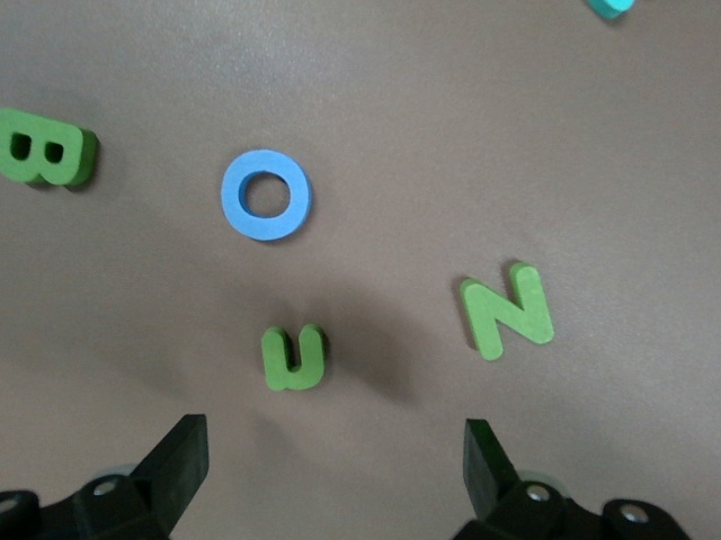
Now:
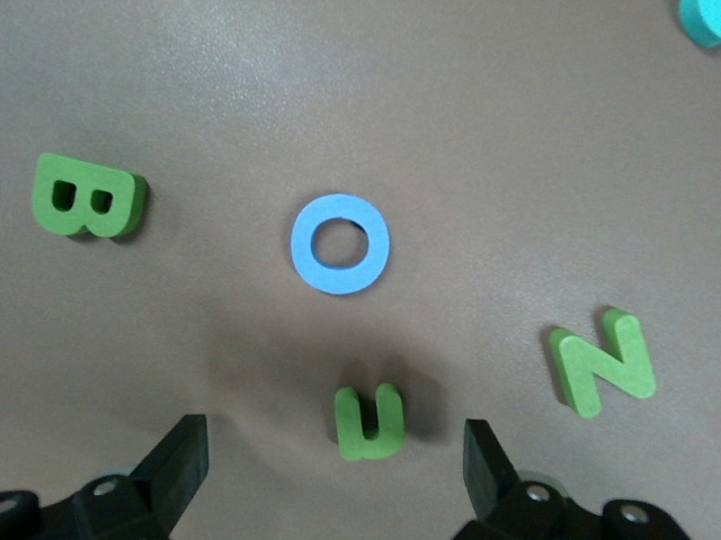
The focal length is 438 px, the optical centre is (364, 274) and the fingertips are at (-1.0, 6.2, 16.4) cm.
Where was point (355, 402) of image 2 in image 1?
[281, 339]
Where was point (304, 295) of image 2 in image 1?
[236, 241]
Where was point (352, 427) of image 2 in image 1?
[277, 362]
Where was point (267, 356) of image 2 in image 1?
[203, 295]
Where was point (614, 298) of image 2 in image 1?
[516, 250]
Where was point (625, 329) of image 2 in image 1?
[526, 279]
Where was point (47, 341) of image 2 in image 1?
[12, 277]
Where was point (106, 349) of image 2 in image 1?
[64, 286]
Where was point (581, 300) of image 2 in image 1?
[487, 252]
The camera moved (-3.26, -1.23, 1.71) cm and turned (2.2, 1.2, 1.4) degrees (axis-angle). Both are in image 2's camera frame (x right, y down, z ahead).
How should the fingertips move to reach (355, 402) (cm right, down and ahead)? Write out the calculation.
In image 1: (281, 339)
Lens distortion: small
Without the rotation = (281, 339) rotated by (-2.2, -1.2, -1.4) degrees = (273, 359)
Shift in x = 273 − 355 = -82 px
Pixels from centre = 273 − 364 = -91 px
Depth = (focal length × move right − pixels from centre × move ahead) ÷ shift = (438 × (-3.26) − (-91) × 1.71) ÷ (-82) = (-1427.88 − (-155.61)) ÷ (-82) = -1272.27 ÷ (-82) = 15.5 cm
Right of the camera = (x − centre x) × depth ÷ focal length = (355 − 364) × 15.5 ÷ 438 = -0.3 cm
Down from the camera = (y − centre y) × depth ÷ focal length = (402 − 274) × 15.5 ÷ 438 = 4.5 cm
Offset = (right, down, depth) − fingertips = (-0.3, 4.5, 15.5) − (-1.0, 6.2, 16.4) = (0.7, -1.7, -0.9) cm
Between the fingers? maybe
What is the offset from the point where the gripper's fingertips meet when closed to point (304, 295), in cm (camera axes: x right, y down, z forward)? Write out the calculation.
In image 1: (236, 241)
Lens distortion: small
Without the rotation = (236, 241) rotated by (-2.2, -1.2, -1.4) degrees = (226, 261)
Shift in x = 226 − 304 = -78 px
Pixels from centre = 226 − 364 = -138 px
Depth = (focal length × move right − pixels from centre × move ahead) ÷ shift = (438 × (-3.26) − (-138) × 1.71) ÷ (-78) = (-1427.88 − (-235.98)) ÷ (-78) = -1191.9 ÷ (-78) = 15.3 cm
Right of the camera = (x − centre x) × depth ÷ focal length = (304 − 364) × 15.3 ÷ 438 = -2.1 cm
Down from the camera = (y − centre y) × depth ÷ focal length = (295 − 274) × 15.3 ÷ 438 = 0.7 cm
Offset = (right, down, depth) − fingertips = (-2.1, 0.7, 15.3) − (-1.0, 6.2, 16.4) = (-1.1, -5.5, -1.1) cm
Between the fingers? no
